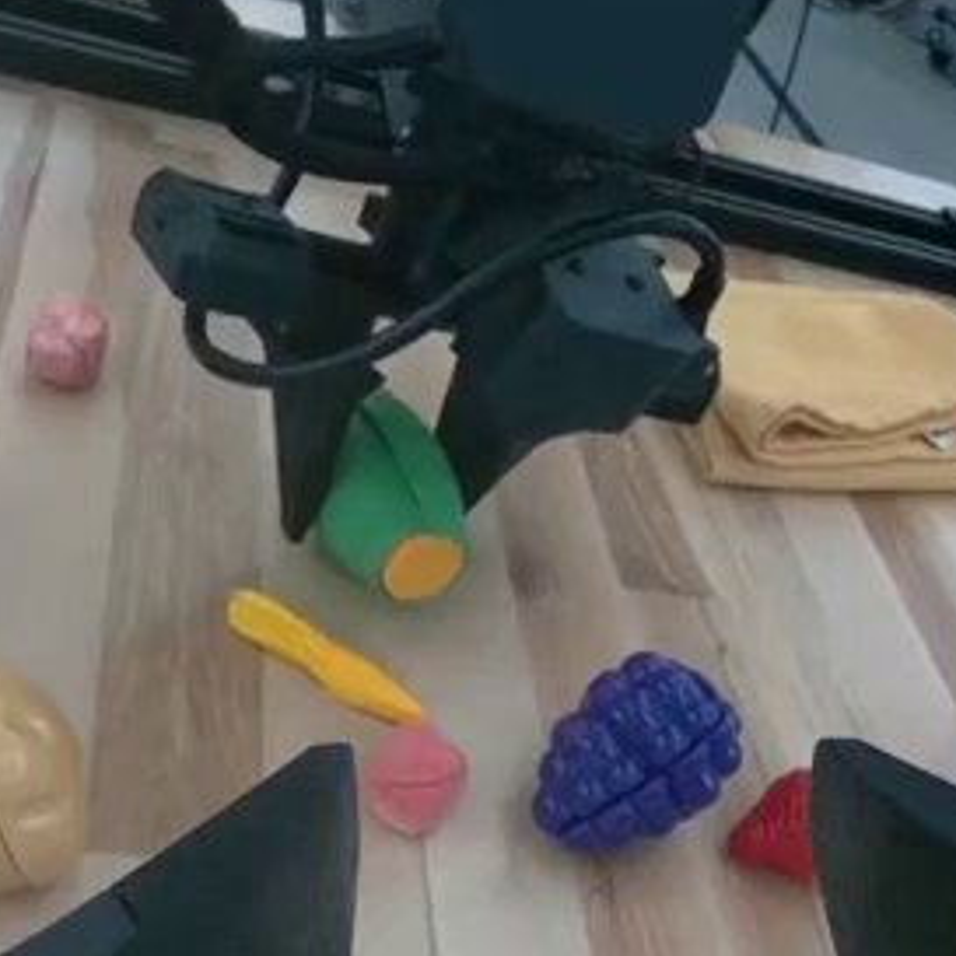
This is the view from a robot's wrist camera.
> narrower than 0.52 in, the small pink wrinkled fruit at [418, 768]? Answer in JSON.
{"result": false}
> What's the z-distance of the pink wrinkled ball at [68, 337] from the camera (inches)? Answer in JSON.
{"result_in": 15.2}
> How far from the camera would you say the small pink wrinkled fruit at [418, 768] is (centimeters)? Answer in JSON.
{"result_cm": 31.0}
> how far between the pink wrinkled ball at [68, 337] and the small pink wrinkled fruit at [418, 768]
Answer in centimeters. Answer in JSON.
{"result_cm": 19.8}
